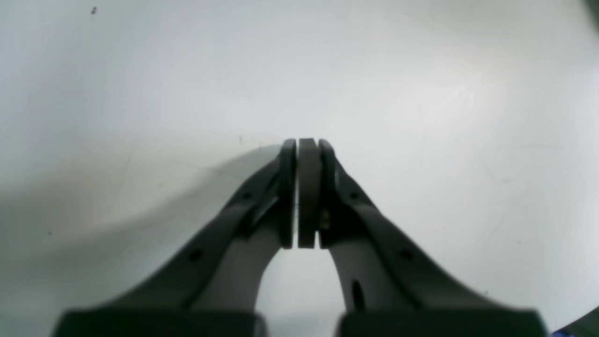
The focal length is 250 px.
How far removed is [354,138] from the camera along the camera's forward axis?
0.381ft

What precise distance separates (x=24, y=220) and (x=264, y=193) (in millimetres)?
117

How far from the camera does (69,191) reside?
0.367 ft

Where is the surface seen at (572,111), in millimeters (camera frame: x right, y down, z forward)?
(131, -29, 121)

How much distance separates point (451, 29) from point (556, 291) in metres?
0.149

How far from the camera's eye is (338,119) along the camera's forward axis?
11.4cm

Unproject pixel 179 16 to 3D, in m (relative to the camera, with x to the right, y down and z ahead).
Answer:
(-0.052, -0.065, 0.106)

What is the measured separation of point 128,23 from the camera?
10.4 centimetres

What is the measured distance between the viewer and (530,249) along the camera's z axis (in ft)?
0.428

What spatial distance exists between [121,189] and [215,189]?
4.1 centimetres

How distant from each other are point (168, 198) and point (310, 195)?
7.1 centimetres

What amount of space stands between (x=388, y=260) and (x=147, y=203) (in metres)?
0.108

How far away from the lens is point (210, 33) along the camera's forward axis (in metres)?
0.107

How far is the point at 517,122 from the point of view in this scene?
121mm

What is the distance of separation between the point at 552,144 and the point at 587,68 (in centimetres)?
4.0

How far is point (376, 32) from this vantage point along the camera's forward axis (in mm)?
110

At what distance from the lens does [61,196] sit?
112 mm

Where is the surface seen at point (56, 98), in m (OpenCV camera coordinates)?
(-0.105, -0.031, 0.106)

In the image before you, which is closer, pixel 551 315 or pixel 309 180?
pixel 309 180

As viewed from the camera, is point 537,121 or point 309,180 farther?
point 537,121
